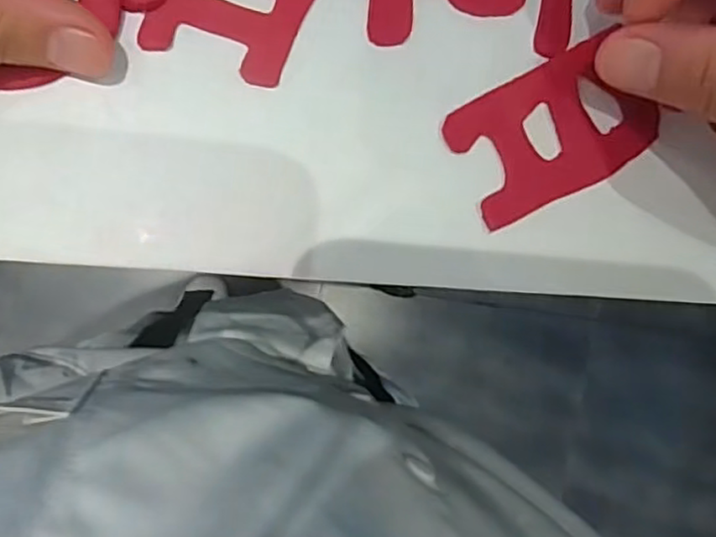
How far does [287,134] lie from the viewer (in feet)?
0.566

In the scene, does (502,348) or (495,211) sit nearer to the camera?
(495,211)

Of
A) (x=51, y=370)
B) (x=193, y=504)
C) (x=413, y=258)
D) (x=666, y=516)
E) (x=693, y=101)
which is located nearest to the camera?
(x=693, y=101)

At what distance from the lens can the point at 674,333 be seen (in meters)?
1.605

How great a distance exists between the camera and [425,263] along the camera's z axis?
0.178m

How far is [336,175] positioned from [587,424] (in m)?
1.402

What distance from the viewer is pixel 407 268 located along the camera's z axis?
0.584 ft

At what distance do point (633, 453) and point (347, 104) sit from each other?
1425mm

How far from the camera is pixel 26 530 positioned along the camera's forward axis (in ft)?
0.613

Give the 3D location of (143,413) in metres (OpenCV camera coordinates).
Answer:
(-0.076, 0.050, 0.236)

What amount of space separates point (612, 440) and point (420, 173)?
1395mm

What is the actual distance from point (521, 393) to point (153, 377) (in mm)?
1298

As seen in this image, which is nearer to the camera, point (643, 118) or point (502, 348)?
point (643, 118)

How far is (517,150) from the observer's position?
0.596ft

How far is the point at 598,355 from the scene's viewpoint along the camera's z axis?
4.713ft

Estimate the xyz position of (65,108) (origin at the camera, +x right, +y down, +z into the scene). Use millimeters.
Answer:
(-77, -42, 162)

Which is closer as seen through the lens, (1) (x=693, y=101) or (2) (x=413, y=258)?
(1) (x=693, y=101)

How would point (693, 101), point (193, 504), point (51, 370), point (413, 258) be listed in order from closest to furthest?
point (693, 101) → point (413, 258) → point (193, 504) → point (51, 370)

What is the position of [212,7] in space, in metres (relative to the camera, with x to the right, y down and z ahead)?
(-0.039, -0.071, 0.167)

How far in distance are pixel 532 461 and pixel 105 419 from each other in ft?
4.509

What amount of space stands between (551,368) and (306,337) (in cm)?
108.2

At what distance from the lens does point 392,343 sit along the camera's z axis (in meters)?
1.474

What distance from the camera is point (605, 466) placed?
4.731 ft
